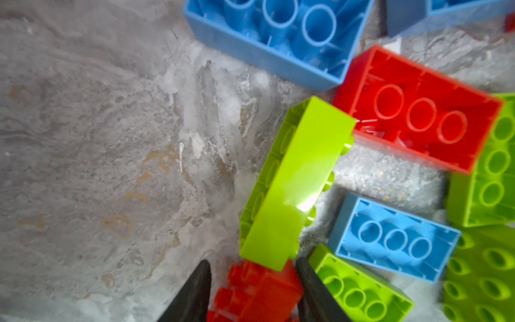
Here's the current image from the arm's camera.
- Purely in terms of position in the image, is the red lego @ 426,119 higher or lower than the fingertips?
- higher
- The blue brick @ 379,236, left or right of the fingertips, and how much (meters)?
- right by 0.07 m
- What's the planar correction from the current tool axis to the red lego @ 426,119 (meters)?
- right by 0.08 m, up by 0.07 m
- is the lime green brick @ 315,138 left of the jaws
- no
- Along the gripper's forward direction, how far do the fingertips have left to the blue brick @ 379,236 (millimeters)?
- 9 mm
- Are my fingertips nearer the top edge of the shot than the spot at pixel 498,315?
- yes
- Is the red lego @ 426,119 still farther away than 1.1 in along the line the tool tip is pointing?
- no
